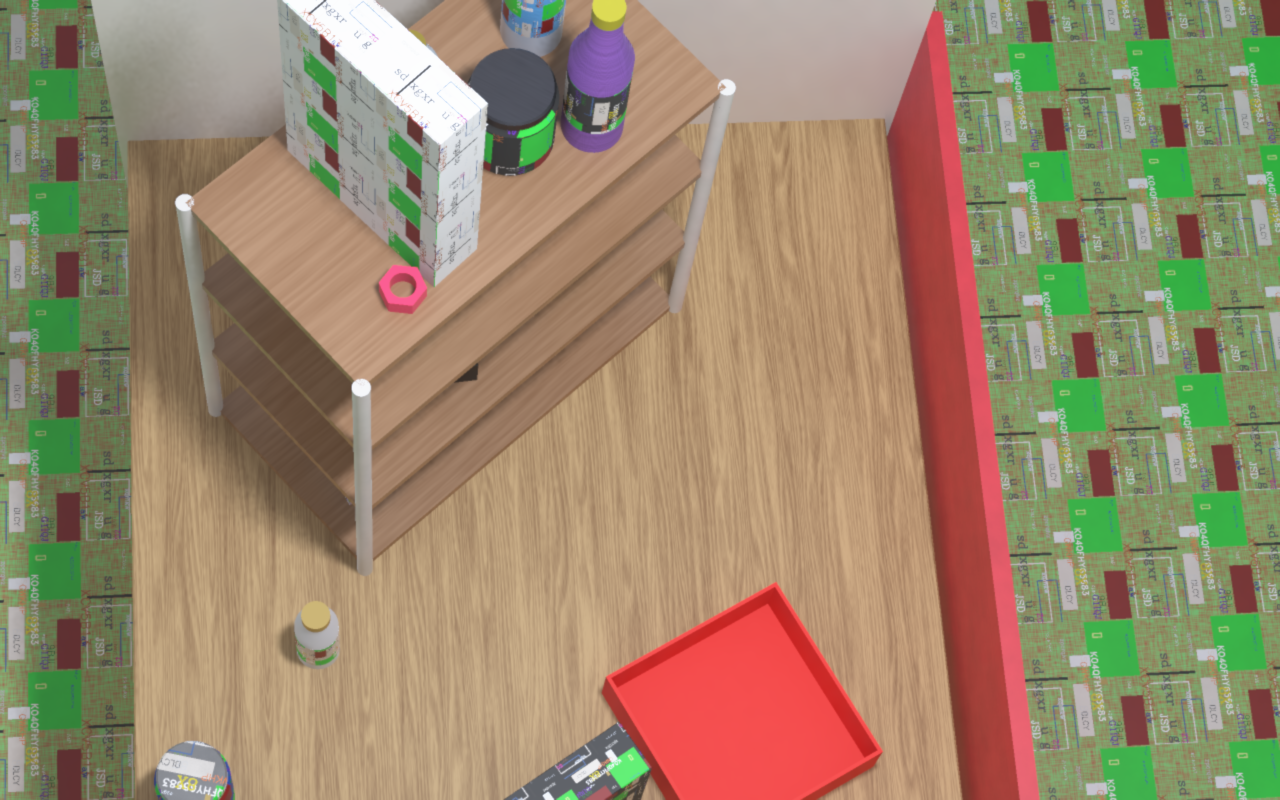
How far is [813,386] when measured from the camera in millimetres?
3275

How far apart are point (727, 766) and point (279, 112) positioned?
88.8cm

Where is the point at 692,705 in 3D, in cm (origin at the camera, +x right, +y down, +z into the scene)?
(5.6, 32.8, 312.7)

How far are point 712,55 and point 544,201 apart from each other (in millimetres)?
553

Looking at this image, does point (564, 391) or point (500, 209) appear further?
point (564, 391)

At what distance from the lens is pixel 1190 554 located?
3920 mm

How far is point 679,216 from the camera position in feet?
10.948

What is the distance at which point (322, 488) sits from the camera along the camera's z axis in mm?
3171

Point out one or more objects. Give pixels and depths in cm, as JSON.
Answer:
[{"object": "bin", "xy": [742, 709], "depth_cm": 313.0}, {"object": "box", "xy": [384, 128], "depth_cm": 248.6}]

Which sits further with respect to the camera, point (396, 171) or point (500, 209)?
point (500, 209)

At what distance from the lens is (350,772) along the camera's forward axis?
10.084 feet

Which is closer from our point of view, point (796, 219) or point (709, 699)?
point (709, 699)

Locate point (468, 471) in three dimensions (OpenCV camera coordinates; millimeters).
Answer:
(-188, 78, 3192)

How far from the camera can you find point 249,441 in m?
3.184

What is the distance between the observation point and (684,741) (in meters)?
3.112

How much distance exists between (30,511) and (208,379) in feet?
2.635

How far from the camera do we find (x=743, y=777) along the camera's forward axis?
3.103 m

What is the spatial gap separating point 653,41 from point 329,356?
44.8cm
